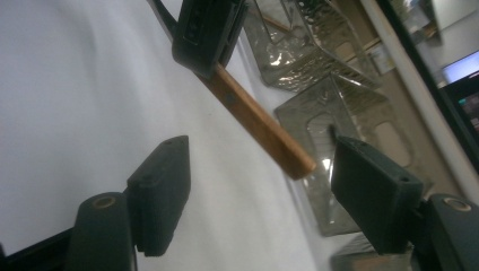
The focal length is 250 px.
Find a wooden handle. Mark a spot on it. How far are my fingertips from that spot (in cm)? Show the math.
Where the fingertips would meet: pixel (258, 149), depth: about 11.2 cm
Wooden handle: pixel (295, 160), depth: about 13.1 cm
Ahead = object depth - fingertip depth = 13.1 - 11.2 = 1.9 cm
Right of the fingertips: about 2.1 cm
Down from the fingertips: about 0.7 cm
Straight-line distance = sqrt(ahead^2 + right^2 + down^2) = sqrt(1.9^2 + 2.1^2 + 0.7^2) = 2.9 cm
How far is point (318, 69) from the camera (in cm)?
29.1
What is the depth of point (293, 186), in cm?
25.3
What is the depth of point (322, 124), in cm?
24.5
